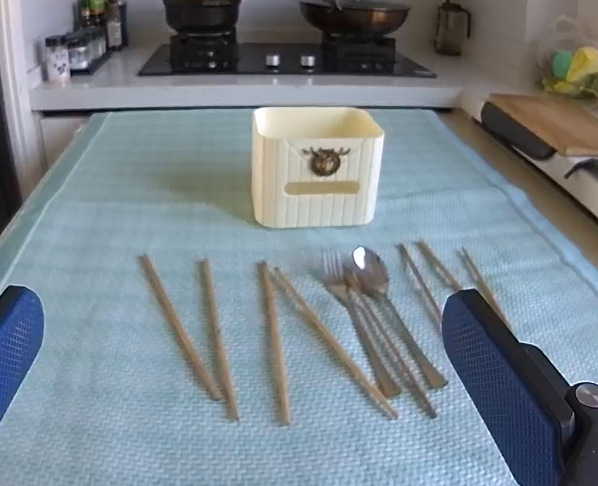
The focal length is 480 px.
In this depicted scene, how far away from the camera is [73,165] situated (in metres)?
0.742

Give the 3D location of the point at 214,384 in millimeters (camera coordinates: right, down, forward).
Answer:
(-70, 125, 402)

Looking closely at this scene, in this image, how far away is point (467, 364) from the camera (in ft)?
0.349

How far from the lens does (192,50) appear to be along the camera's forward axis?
1.163 metres

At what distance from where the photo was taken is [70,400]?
36.2 cm

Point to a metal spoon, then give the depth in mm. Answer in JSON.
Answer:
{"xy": [379, 292], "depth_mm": 514}

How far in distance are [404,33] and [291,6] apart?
0.413 meters

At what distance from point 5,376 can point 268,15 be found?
5.124 feet

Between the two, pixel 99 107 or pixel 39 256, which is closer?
pixel 39 256

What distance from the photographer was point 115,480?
0.308m

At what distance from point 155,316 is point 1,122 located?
2.428 ft

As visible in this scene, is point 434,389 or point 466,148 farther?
point 466,148

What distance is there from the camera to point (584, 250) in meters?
0.599

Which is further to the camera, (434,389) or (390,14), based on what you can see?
(390,14)

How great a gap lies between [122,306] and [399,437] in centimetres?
30.3

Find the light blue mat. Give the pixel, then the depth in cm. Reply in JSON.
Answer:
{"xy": [105, 463], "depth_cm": 31.9}

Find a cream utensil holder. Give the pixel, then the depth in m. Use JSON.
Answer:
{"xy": [316, 165], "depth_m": 0.580}

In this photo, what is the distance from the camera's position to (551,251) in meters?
0.597

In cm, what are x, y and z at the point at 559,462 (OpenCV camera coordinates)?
(4.6, 4.0, 6.9)

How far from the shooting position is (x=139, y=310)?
0.472 metres
